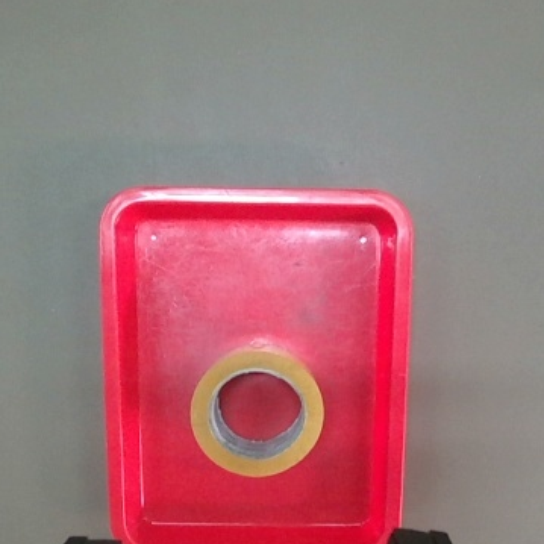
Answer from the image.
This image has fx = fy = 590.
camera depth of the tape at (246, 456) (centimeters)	50.7
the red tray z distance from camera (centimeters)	53.0
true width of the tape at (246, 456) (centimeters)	11.1
